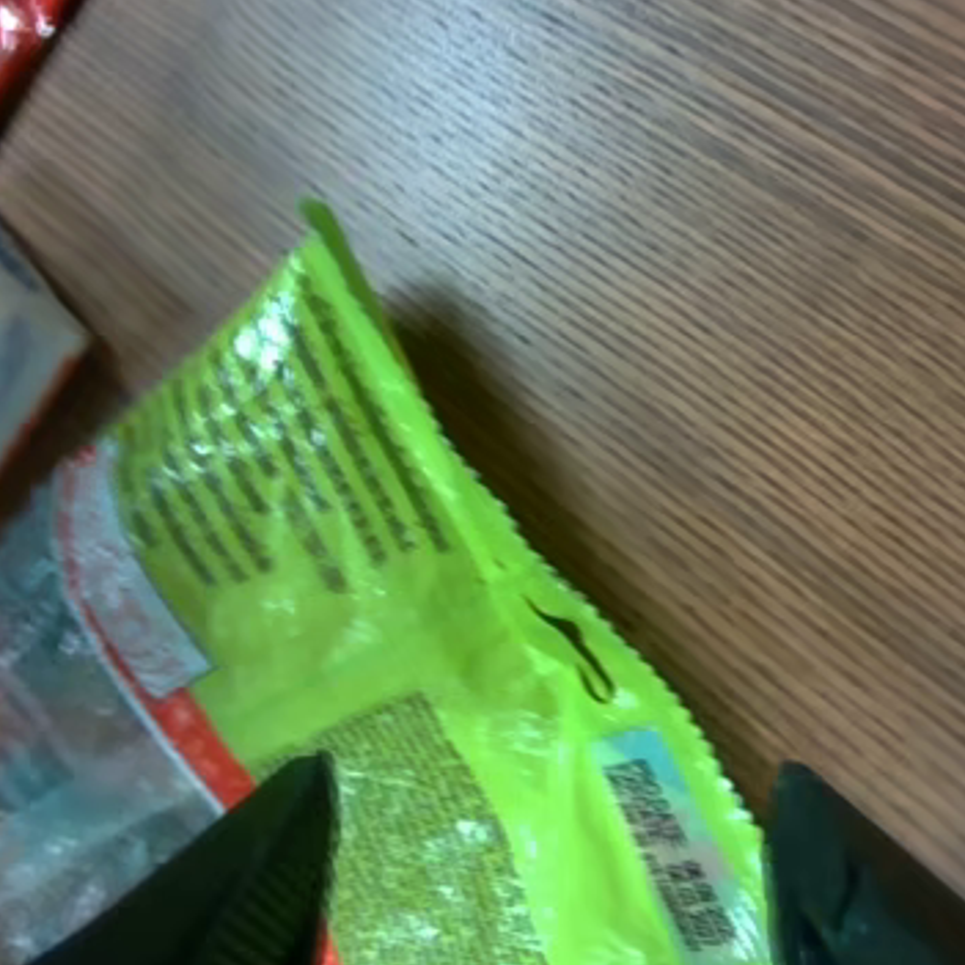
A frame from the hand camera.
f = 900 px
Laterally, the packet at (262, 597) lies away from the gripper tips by 49 millimeters to the left.
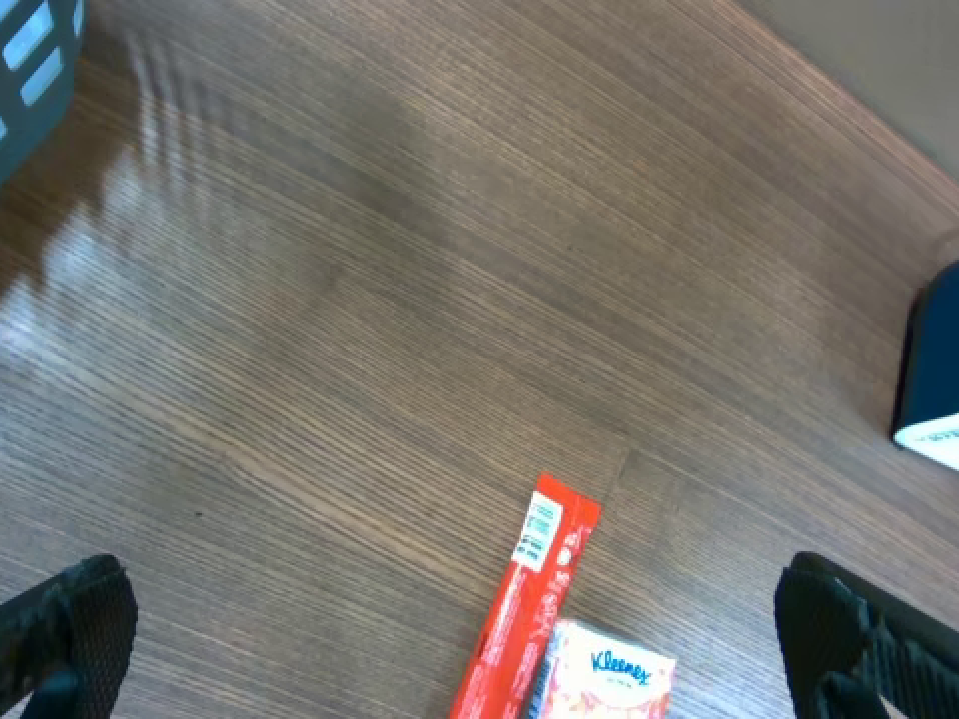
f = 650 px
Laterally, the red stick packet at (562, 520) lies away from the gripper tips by 48 millimeters to the right.
